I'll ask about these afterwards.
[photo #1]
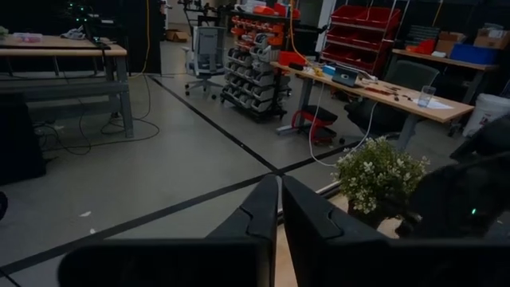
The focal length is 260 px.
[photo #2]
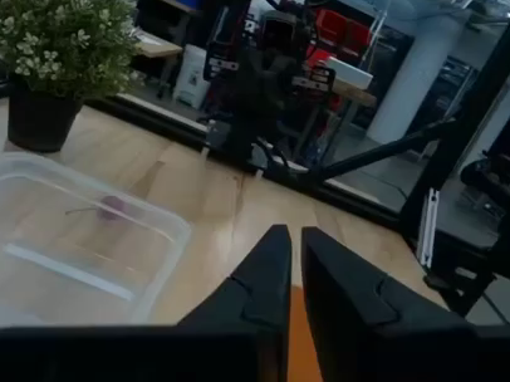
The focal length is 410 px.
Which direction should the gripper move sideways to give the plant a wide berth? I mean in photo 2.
right
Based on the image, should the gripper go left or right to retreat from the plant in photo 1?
left
